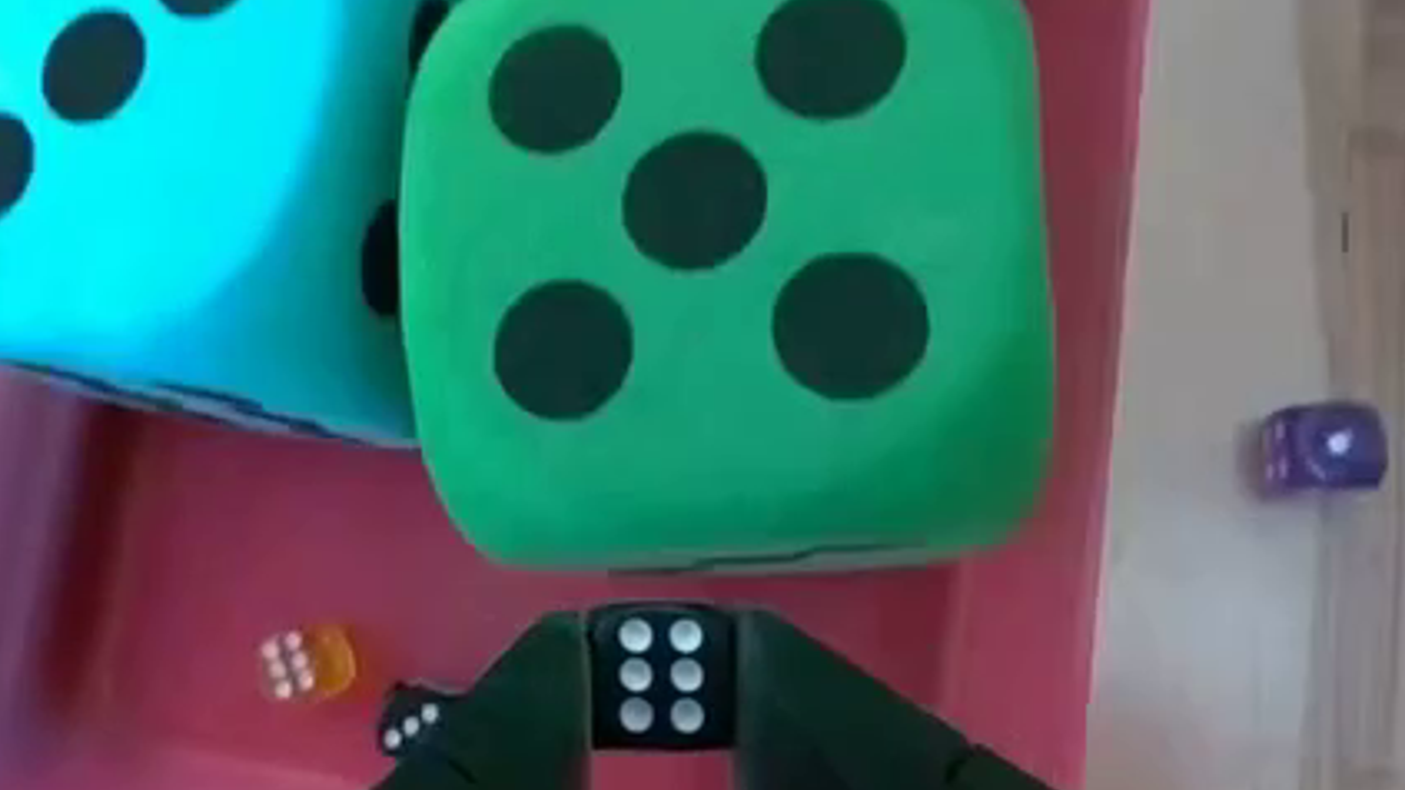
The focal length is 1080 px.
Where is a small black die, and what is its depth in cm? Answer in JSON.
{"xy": [652, 672], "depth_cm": 10.9}
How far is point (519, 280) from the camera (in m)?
0.128
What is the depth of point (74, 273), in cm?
14.5
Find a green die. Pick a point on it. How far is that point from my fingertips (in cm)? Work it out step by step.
Where the fingertips would meet: at (663, 650), depth ≈ 11.0 cm
Green die: at (705, 220), depth ≈ 12.4 cm
Forward = object depth − fingertip depth = 12.4 − 11.0 = 1.4 cm
Right of the fingertips ≈ 0.6 cm
Down from the fingertips ≈ -4.7 cm
Total distance = √(forward² + right² + down²) = √(1.4² + 0.6² + (-4.7)²) = 4.9 cm
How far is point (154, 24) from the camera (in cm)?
14.6
